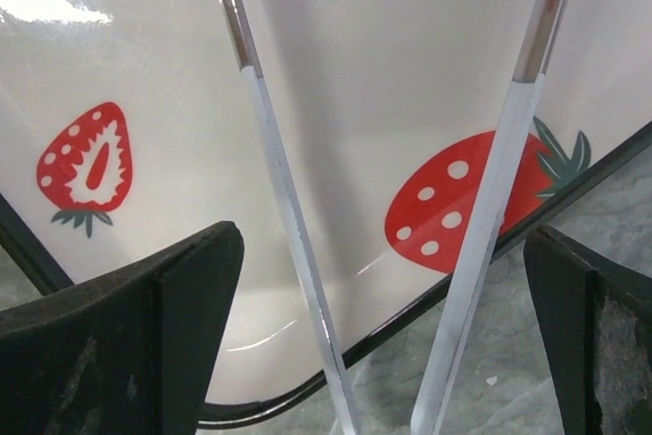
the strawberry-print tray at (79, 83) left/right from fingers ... 0.105 metres left
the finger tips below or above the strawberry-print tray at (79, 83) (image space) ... below
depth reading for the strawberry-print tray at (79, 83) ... 0.168 metres
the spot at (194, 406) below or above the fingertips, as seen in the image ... below
